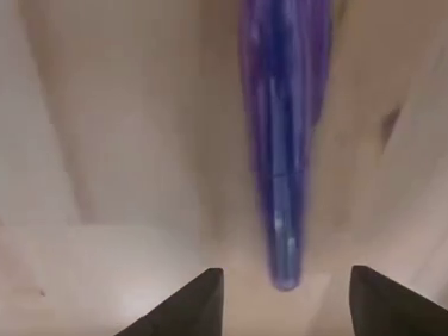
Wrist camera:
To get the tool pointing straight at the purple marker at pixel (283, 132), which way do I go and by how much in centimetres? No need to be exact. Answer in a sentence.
To face the purple marker at pixel (283, 132) head-on, the hand should translate 0 cm left and 4 cm up.

